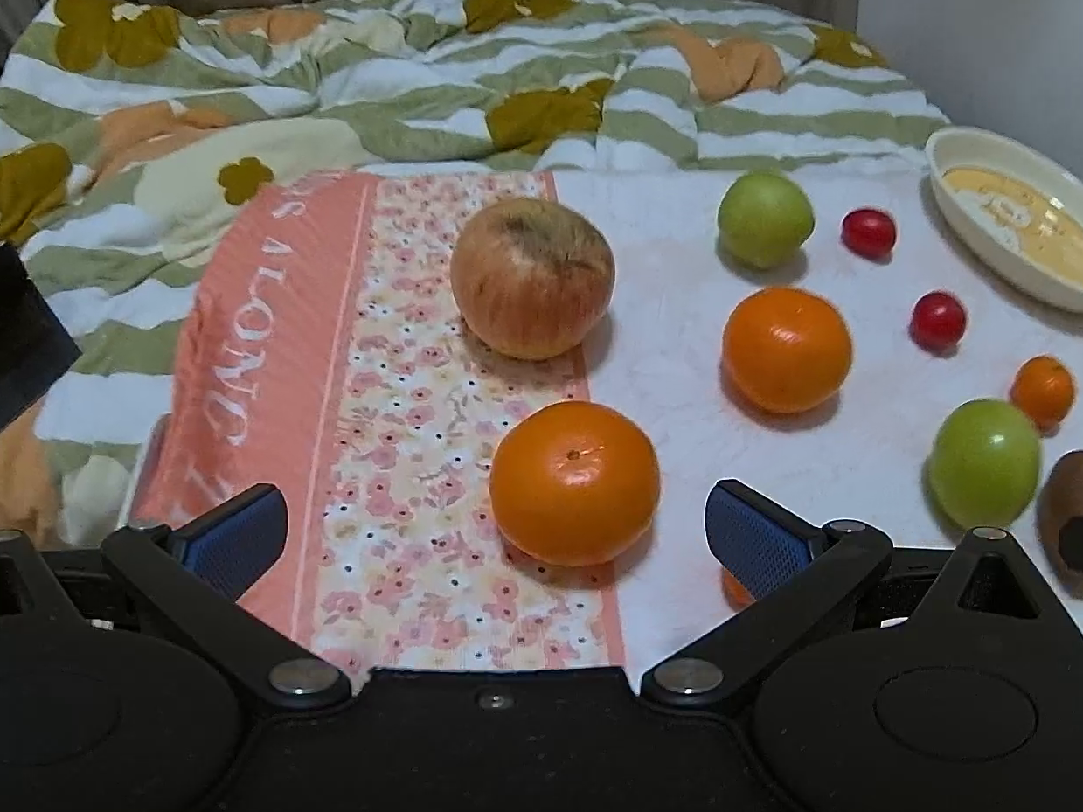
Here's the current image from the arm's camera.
> Quick check: width of the orange located at (573, 482)? In centimetres, please. Number only.
6
> In three-dimensional space, how far apart are the orange located at (573, 482) and the cream plate located at (1024, 214)? In centimetres, please. Number only.
45
> What distance is the orange located at (573, 482) from the camera at? In centimetres, please. Number only.
21
